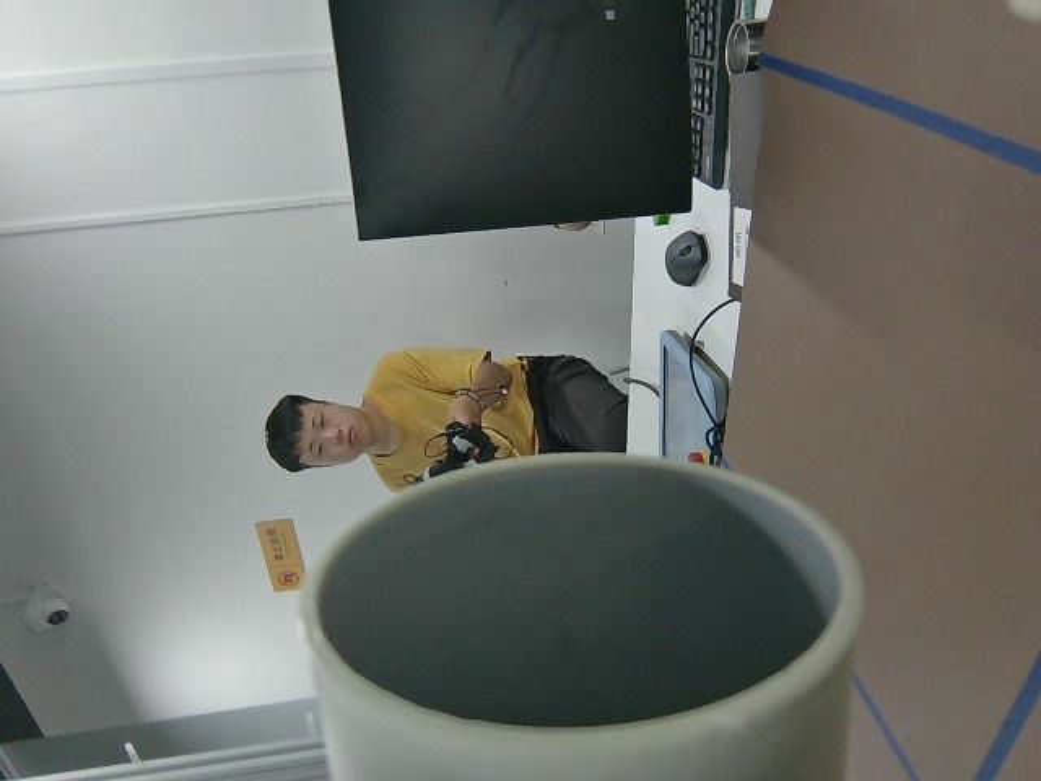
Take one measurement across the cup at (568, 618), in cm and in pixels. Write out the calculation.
Physical size ≈ 8.7 cm
Endpoints: (303, 618), (859, 618)
Size in pixels = 859 − 303 = 556 px
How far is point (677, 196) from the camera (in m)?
0.716
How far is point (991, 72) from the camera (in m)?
0.375
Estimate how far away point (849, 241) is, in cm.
51.8
